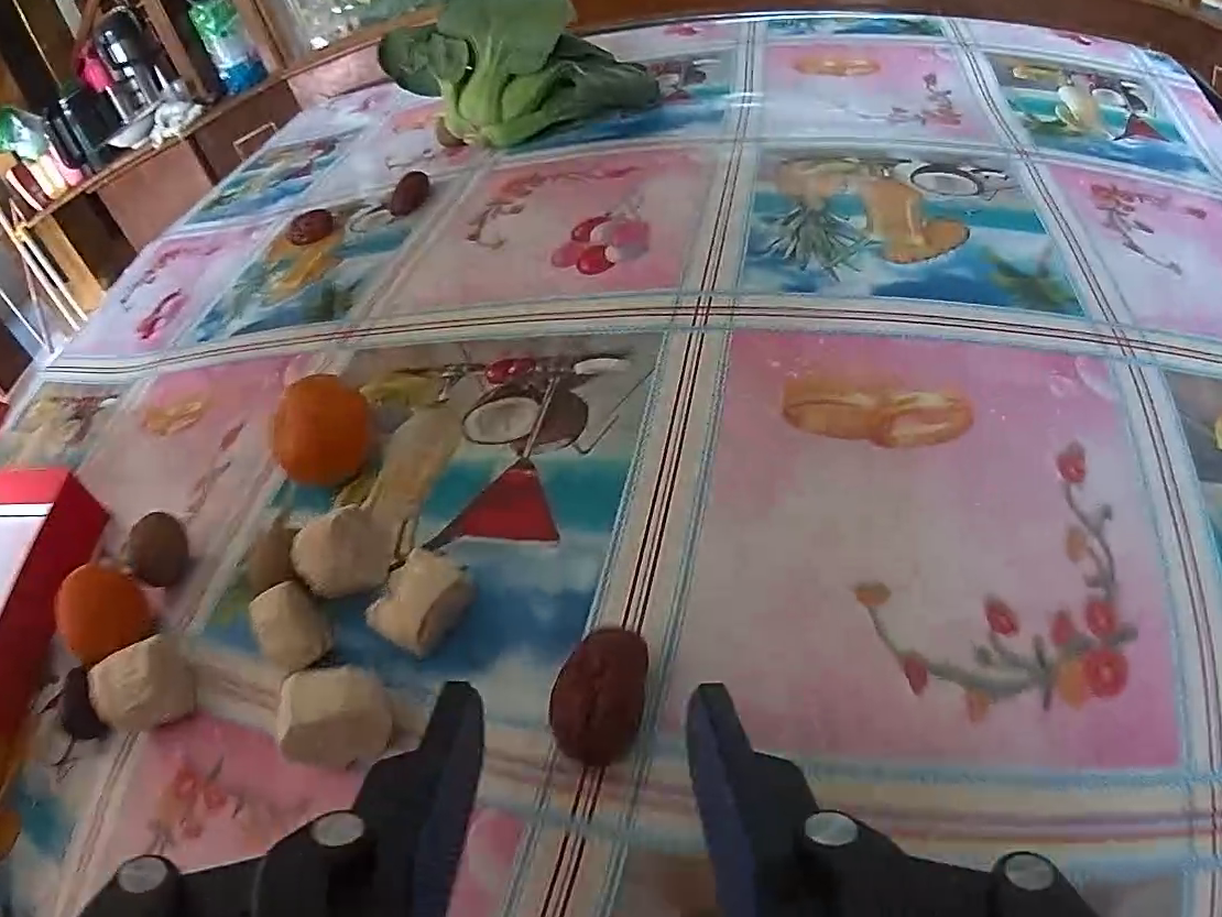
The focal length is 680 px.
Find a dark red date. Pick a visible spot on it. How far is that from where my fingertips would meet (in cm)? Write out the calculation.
Where the fingertips would meet: pixel (590, 711), depth ≈ 12.9 cm
Dark red date: pixel (599, 691), depth ≈ 13.3 cm
Forward = object depth − fingertip depth = 13.3 − 12.9 = 0.4 cm
Right of the fingertips ≈ 0.2 cm
Down from the fingertips ≈ -0.3 cm
Total distance = √(forward² + right² + down²) = √(0.4² + 0.2² + (-0.3)²) = 0.5 cm
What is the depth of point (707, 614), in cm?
15.2
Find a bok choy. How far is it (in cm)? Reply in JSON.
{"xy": [511, 62], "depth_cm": 30.4}
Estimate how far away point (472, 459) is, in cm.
20.0
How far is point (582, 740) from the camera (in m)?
0.131
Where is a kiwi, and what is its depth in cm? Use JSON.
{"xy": [159, 548], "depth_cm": 19.5}
